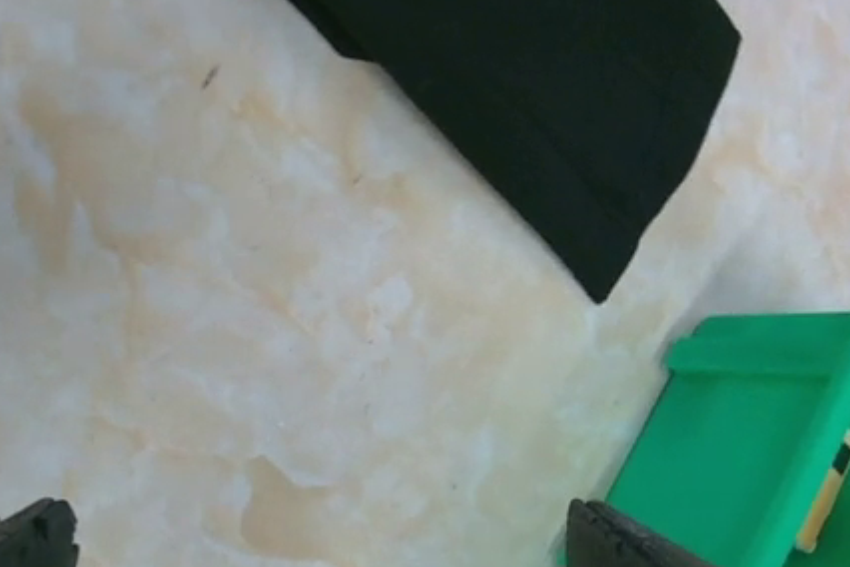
1. fingertips to the green bin @ (797, 376), forward component along the tool axis only? Give it in inches.
4.4 in
2. The green bin @ (797, 376) left of the gripper? Return a boolean.
false
3. How far is it, along the gripper's heading, from the fingertips to the black cloth @ (551, 36)? Give it in inches.
8.1 in
